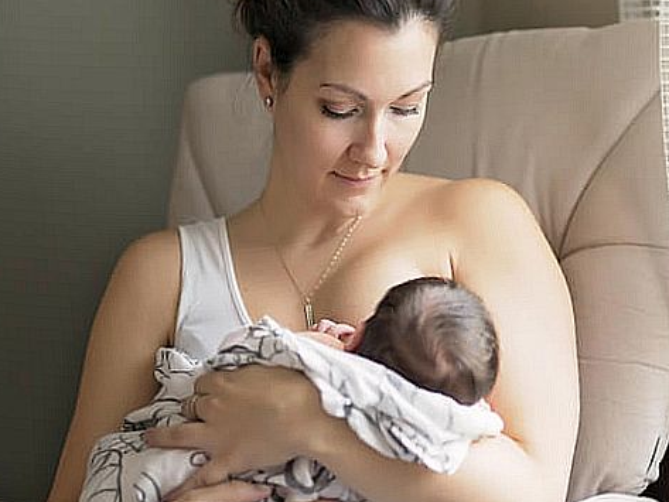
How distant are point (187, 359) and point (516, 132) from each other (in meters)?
0.42

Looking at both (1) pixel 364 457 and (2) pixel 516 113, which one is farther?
(2) pixel 516 113

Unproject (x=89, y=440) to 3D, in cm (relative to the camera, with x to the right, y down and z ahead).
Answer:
(-22, 17, 129)

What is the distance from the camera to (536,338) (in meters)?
1.25

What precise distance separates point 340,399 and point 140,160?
0.36 meters

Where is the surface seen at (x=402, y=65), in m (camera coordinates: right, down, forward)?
(0.06, -0.16, 1.23)

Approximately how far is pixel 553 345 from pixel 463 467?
16 centimetres

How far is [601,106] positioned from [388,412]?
0.46 metres

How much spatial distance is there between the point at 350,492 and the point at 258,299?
8.4 inches

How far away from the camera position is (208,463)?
1.20m

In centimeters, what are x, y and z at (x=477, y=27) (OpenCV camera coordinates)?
(14, -22, 142)

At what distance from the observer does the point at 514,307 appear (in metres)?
1.25

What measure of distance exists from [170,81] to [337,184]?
0.20m

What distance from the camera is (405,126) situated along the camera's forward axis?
1.26 m

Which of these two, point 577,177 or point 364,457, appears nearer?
point 364,457

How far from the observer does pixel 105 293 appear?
1.34 metres

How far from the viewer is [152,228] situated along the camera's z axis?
4.52 ft

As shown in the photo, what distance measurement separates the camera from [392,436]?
3.75 ft

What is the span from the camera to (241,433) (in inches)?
46.8

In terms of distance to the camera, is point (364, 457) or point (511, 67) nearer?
point (364, 457)

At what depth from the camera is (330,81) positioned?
1237 millimetres
